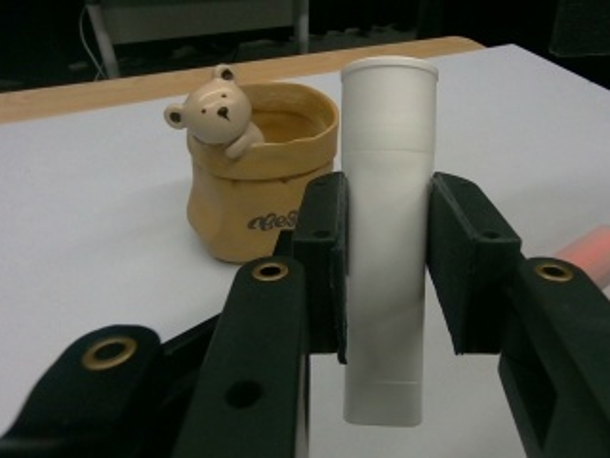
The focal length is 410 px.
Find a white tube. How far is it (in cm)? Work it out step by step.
Position in the image: (387, 237)
Edge pixels: (389, 56), (389, 424)
Apparent size = 424 - 56 = 368 px
True size ~ 8.2 cm
Distance = focal length * true size / apparent size = 410 * 8.2 / 368 = 9.1 cm
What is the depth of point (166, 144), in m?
0.315
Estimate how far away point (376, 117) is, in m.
0.090
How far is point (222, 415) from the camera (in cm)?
4.5
